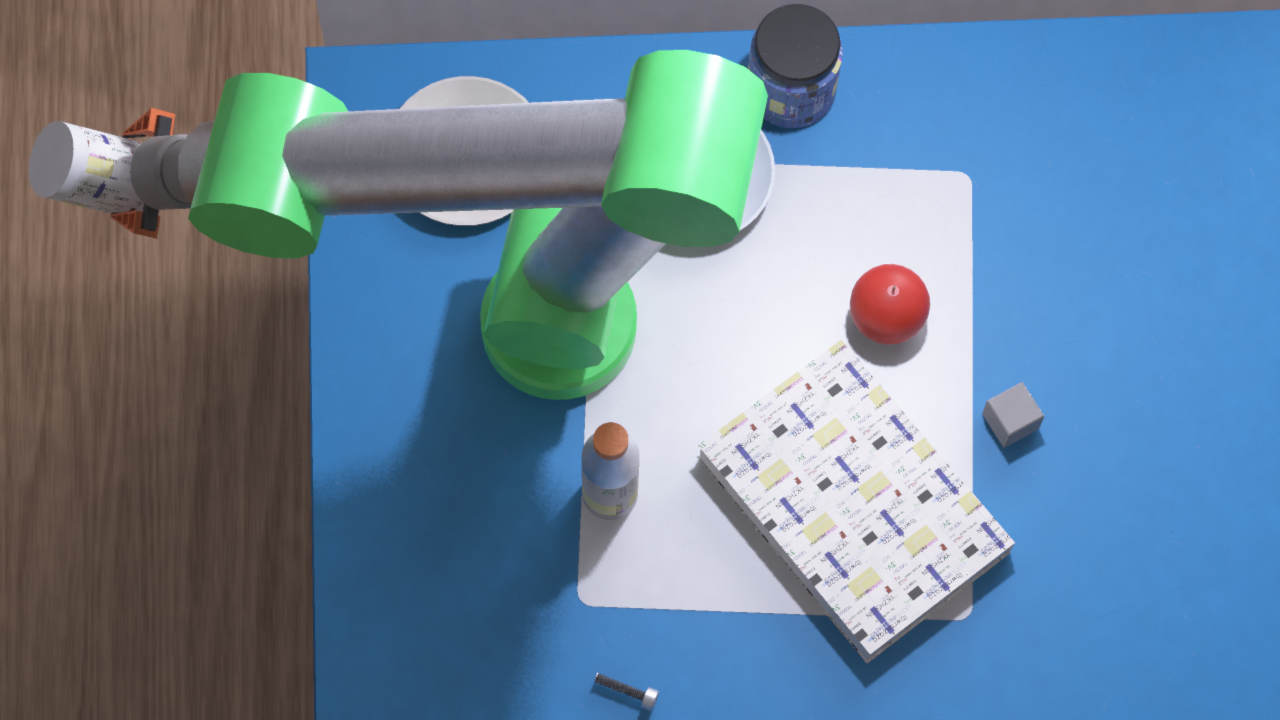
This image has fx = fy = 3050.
The width across the book at (x=854, y=500) works out to 0.17 metres.
The estimated length of the book at (x=854, y=500) is 0.24 metres.
